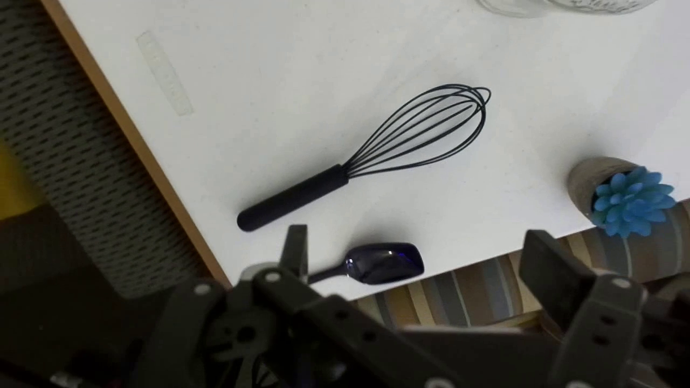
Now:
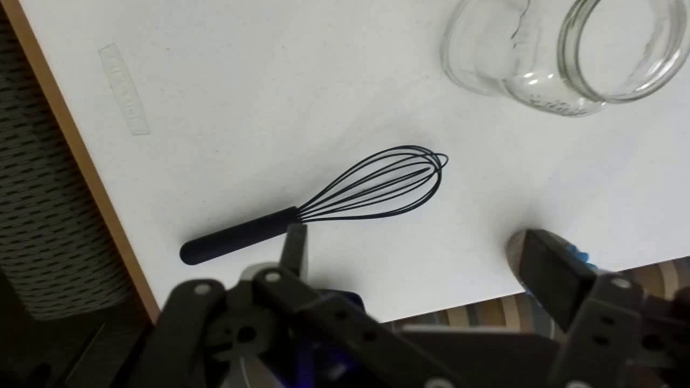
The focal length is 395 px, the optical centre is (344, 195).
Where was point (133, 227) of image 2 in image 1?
[192, 203]
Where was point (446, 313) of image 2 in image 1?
[508, 258]
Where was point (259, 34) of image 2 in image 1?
out of view
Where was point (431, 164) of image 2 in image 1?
[473, 101]
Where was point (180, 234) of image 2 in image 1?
[235, 204]
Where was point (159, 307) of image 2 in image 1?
[227, 276]
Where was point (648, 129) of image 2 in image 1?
out of view
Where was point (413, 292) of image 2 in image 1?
[470, 238]
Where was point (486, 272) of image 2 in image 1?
[546, 211]
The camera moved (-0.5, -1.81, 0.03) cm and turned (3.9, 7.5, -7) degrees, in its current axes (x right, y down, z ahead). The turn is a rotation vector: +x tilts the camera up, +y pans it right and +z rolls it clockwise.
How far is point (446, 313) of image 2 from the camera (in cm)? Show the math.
Match in image 1: (508, 258)
Lens distortion: small
Without the rotation = (508, 258) rotated by (-3.9, -7.5, 7) degrees = (442, 299)
Disparity in y = 299 - 313 = -14 px
Pixels from centre = 299 - 195 = 104 px
Depth = (focal length × move down - pixels from centre × move ahead) / disparity = (395 × (-1.81) - 104 × 0.03) / (-14) = (-714.95 - 3.12) / (-14) = -718.07 / (-14) = 51.3 cm
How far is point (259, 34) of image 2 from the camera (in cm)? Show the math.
Match in image 1: out of view, so can't triangulate
Estimated depth ≈ 33.3 cm
